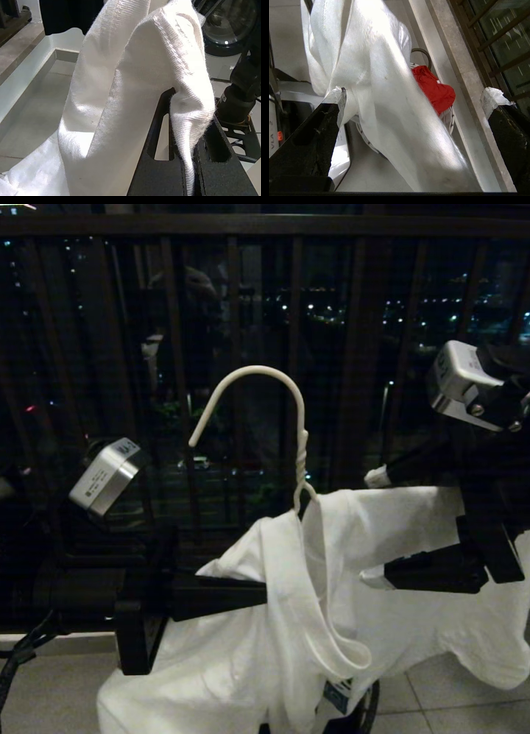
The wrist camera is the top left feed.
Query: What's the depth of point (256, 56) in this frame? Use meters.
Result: Depth: 0.446 meters.
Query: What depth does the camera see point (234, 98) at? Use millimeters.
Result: It's roughly 514 millimeters from the lens.
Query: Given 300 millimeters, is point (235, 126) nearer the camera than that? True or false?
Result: False.
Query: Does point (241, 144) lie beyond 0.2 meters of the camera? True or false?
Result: True.
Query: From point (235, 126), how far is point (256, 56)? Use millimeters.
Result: Close to 187 millimeters.
